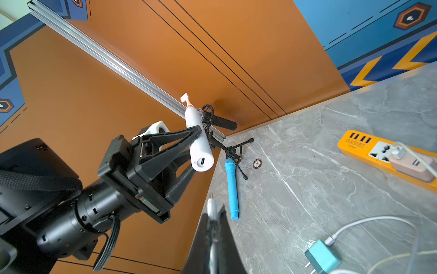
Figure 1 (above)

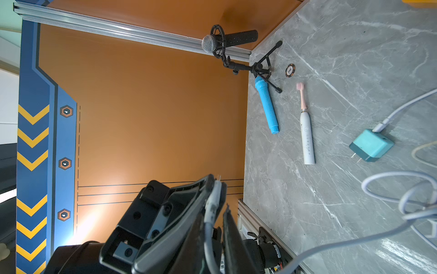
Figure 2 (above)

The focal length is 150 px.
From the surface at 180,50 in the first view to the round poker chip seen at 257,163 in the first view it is 48 centimetres.
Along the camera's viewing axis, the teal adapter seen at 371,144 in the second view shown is 28 centimetres out.
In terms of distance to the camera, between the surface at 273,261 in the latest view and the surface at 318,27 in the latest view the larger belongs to the surface at 273,261 in the latest view.
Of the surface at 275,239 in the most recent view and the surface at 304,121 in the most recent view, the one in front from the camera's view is the surface at 304,121 in the most recent view.
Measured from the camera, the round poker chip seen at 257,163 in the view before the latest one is 59 centimetres away.
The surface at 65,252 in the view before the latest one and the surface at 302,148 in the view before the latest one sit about 53 centimetres from each other.
